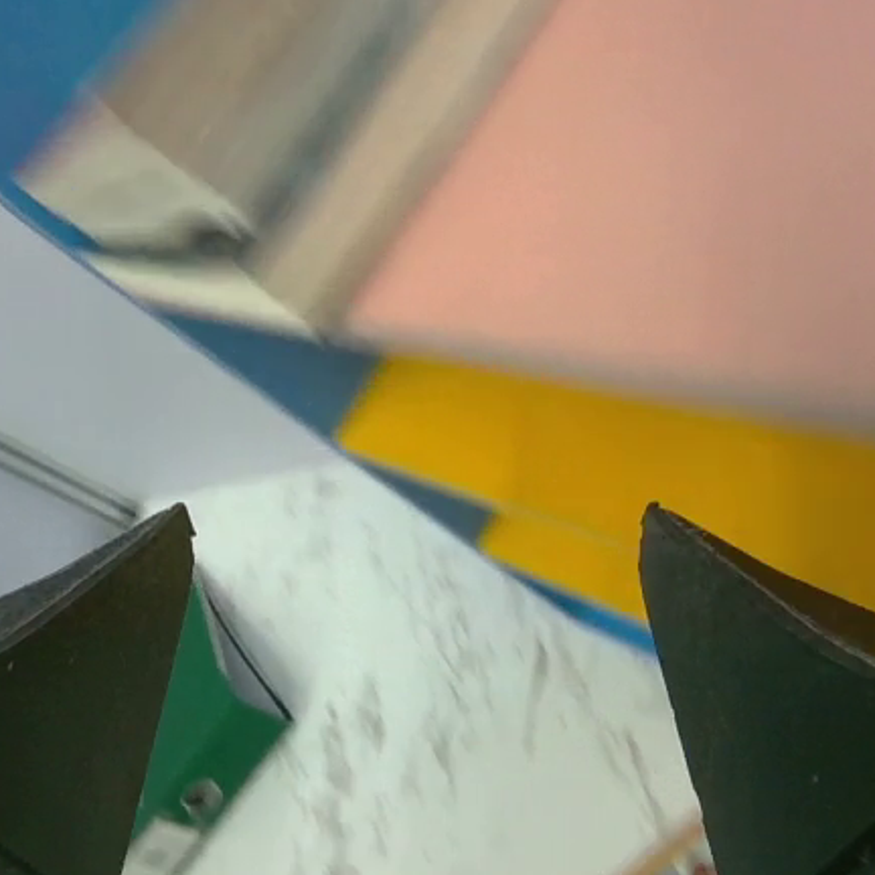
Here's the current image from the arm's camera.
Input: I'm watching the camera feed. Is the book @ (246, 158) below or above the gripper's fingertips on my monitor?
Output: above
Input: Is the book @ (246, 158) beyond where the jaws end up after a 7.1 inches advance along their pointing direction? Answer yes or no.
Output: no
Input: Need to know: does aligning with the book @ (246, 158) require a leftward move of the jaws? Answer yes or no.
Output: yes
